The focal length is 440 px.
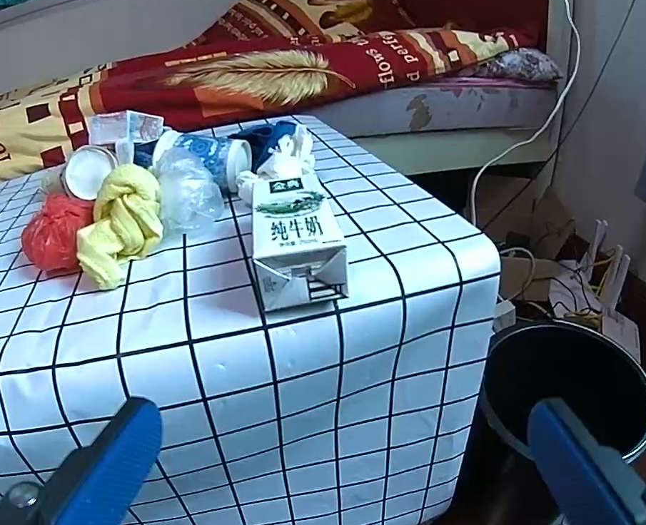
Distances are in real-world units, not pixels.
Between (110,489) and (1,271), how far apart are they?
36.4cm

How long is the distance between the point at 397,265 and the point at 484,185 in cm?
90.2

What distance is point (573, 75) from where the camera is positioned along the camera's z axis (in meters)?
0.898

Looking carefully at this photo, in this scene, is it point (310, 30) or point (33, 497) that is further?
point (310, 30)

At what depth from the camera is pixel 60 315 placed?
269mm

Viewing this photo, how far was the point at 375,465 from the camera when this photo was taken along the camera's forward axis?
35.5cm

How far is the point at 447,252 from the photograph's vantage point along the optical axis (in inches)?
11.85

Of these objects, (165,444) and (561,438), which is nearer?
(561,438)

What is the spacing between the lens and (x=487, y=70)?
0.885 m

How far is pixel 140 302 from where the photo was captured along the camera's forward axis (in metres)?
0.278

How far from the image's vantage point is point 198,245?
1.119ft

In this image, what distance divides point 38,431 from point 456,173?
1.084 m

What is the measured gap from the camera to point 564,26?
2.854ft

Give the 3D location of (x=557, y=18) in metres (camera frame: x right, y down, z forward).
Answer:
(0.590, -0.633, 0.871)

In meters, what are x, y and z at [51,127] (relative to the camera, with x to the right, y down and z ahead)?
(-0.476, -0.238, 0.630)

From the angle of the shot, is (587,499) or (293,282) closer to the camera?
(587,499)

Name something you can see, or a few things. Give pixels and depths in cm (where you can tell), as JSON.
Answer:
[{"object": "bed", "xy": [283, 75], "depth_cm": 74.5}, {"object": "clear plastic bottle", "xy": [188, 197]}, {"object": "red bag", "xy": [52, 236], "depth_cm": 30.7}, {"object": "milk carton", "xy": [298, 240], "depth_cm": 24.5}, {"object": "knotted yellow bag", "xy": [123, 225], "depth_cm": 31.1}]

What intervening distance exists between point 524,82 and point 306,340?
95.2 cm
